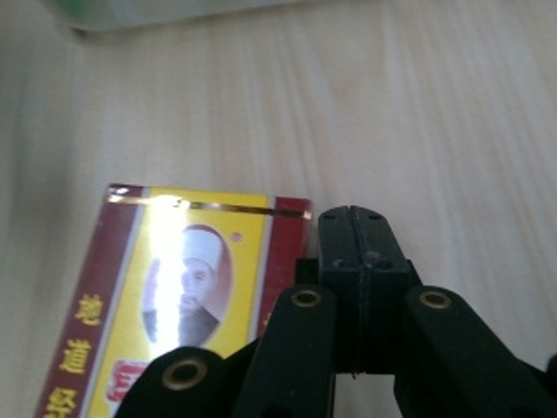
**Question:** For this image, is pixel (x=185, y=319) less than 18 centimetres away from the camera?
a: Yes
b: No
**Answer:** a

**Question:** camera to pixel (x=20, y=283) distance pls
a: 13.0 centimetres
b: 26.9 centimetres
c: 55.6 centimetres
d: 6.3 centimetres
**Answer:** a

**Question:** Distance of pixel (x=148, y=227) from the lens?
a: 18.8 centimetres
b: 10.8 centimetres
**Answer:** b

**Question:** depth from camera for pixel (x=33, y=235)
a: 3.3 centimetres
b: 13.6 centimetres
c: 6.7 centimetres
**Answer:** b

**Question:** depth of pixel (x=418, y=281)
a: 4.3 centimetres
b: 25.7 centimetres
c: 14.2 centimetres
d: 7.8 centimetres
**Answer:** d

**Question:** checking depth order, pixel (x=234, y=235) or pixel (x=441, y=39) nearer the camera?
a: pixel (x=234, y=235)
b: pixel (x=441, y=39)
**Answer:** a

